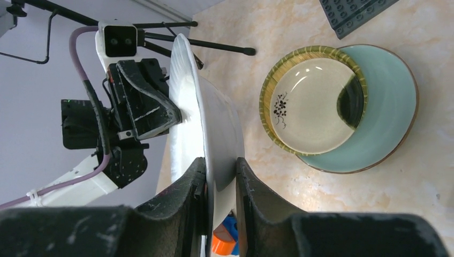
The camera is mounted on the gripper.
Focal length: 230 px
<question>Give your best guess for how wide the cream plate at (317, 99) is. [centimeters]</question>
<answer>about 15.0 centimeters</answer>
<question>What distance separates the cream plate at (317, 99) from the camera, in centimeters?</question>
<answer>about 37.6 centimeters</answer>
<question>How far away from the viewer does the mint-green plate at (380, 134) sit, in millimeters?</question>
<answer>about 303 millimeters</answer>
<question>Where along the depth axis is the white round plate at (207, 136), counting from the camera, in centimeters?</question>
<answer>about 11.7 centimeters</answer>
